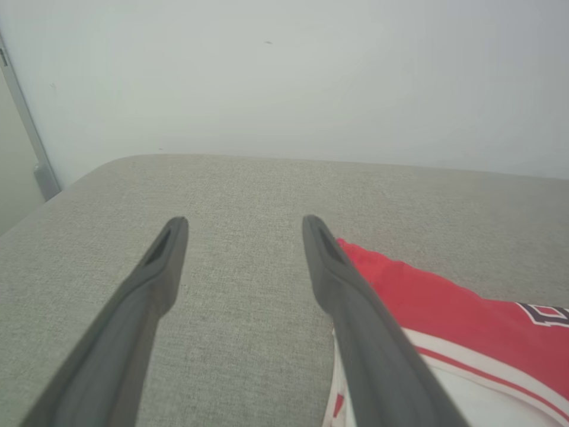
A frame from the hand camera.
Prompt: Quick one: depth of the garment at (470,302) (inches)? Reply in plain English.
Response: The estimated depth of the garment at (470,302) from the camera is 9.0 in.

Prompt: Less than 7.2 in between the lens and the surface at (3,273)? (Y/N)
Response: N.

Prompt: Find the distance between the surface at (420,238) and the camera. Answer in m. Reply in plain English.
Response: Looking through the camera, the surface at (420,238) is about 0.307 m away.

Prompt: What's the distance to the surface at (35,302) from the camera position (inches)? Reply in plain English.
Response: The distance between the lens and the surface at (35,302) is 8.9 in.

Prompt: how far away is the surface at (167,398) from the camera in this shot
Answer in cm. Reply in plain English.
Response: The distance between the lens and the surface at (167,398) is 17.7 cm.

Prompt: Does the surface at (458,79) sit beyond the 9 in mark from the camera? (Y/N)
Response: Y.

